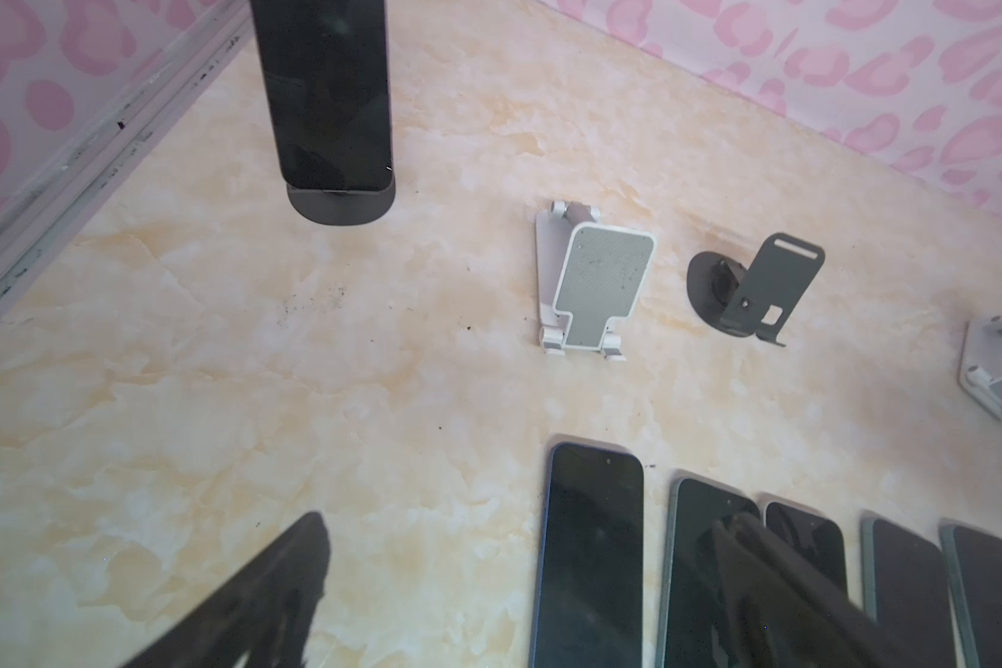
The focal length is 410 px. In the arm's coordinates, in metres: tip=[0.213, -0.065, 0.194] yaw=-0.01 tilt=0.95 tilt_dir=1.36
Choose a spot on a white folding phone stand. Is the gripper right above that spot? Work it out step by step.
White folding phone stand: pixel (592, 257)
Spot straight below the gripper: (436, 529)
Offset right in the image ≈ 0.085 m
Offset up in the image ≈ 0.158 m
Image right, in the arm's axes = (cos(yaw), sin(yaw)) = (cos(-0.01), sin(-0.01)) = (1.000, -0.010)
Image up, in the arm's axes = (-sin(yaw), cos(yaw)) = (0.010, 1.000)
Move = offset right * image right + offset up * image up = 0.085 * (1.000, -0.010) + 0.158 * (0.010, 1.000) = (0.087, 0.157) m
Goal = tip + move = (0.213, -0.065) + (0.087, 0.157) = (0.300, 0.092) m
Distance to move = sqrt(0.087^2 + 0.157^2) = 0.179 m
Lined up (within 0.02 m)? 0.179 >= 0.02, so no
